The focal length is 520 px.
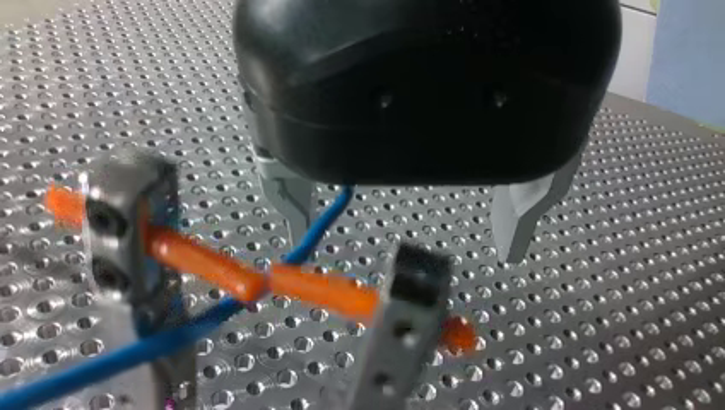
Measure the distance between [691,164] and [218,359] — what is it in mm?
489

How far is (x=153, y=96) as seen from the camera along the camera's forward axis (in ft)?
1.29

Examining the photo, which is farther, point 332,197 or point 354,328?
point 332,197

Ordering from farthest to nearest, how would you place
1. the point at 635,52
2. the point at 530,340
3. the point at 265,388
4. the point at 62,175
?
the point at 635,52 → the point at 62,175 → the point at 530,340 → the point at 265,388

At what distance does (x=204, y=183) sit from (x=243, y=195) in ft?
0.09

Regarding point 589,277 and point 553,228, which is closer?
point 589,277

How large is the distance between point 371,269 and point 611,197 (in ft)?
0.78

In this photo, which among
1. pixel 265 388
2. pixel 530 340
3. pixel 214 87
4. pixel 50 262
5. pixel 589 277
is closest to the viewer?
pixel 265 388

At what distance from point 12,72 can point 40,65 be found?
22 mm

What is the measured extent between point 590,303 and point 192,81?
0.34 m

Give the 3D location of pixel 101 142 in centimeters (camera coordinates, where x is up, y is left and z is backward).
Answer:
(5.1, 17.1, -33.5)

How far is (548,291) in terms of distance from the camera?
31.7 centimetres

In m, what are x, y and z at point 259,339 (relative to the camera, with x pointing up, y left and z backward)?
(-0.055, 0.051, -0.243)

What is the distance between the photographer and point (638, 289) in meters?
0.33

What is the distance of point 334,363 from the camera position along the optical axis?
0.24 m

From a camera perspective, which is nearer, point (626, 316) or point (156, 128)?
point (626, 316)

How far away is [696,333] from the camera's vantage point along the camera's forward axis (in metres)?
0.32

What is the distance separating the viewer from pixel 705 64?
33.94 inches

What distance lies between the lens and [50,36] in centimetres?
43.6

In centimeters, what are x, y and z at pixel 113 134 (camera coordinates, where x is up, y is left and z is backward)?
(5.8, 16.9, -34.6)

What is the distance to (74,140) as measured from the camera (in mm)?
332

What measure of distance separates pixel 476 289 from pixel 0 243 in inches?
9.84

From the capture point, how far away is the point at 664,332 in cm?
30.7
